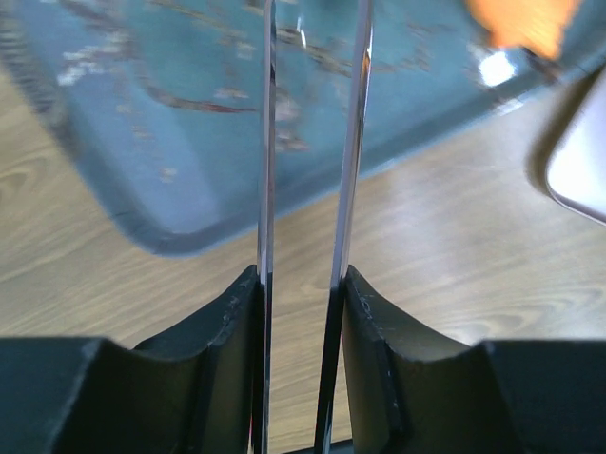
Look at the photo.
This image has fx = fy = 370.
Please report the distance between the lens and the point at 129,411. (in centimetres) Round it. 4 centimetres
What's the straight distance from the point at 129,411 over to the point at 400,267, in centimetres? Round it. 21 centimetres
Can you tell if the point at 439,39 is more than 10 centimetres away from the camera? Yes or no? yes
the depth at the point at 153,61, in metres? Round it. 0.21 metres
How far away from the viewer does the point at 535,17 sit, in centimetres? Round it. 17 centimetres
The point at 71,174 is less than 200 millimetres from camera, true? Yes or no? no
